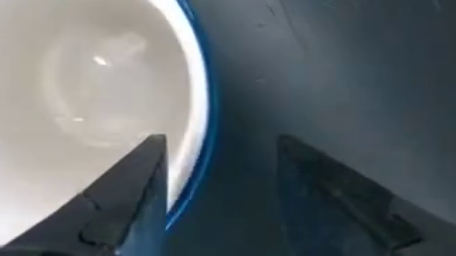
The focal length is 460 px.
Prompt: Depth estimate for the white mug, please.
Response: 0.176 m

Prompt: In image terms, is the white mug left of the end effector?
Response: yep

